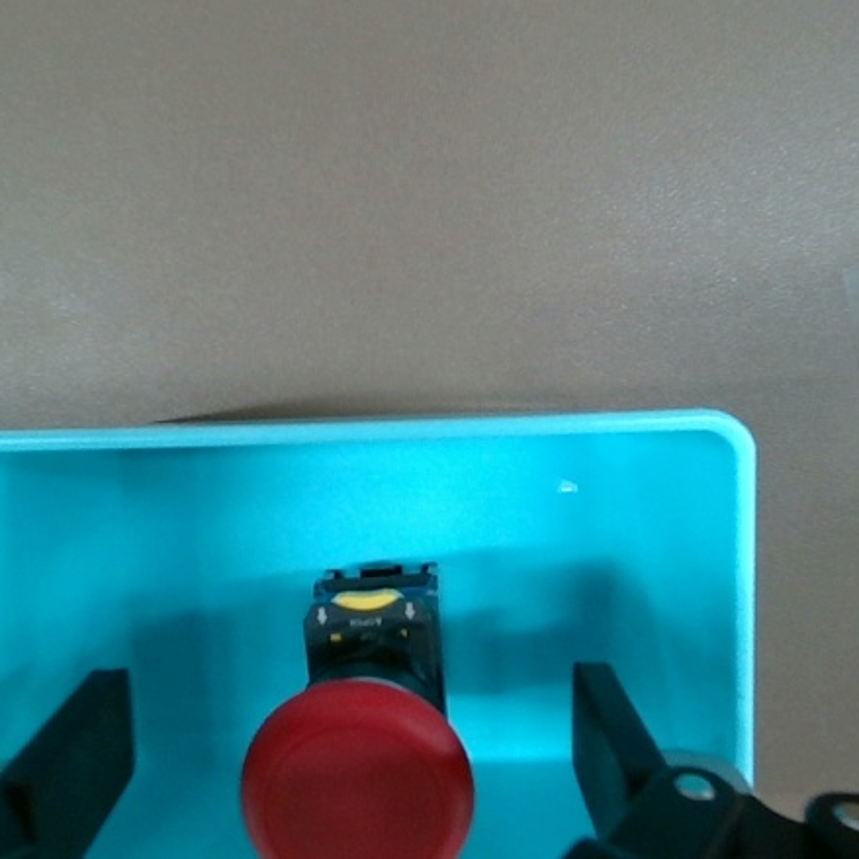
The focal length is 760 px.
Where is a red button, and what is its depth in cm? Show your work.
Pixel: (355, 769)
Endpoints: (243, 768), (468, 768)
Size in the image = 468 - 243 = 225 px
Actual size ≈ 3.7 cm
Distance from the camera = focal length × actual size / size in the image = 760 × 3.7 / 225 = 12.5 cm
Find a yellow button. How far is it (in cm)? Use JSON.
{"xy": [378, 599], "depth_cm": 15.7}
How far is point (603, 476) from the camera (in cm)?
19.2
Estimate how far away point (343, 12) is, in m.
0.19
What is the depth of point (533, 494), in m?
0.19
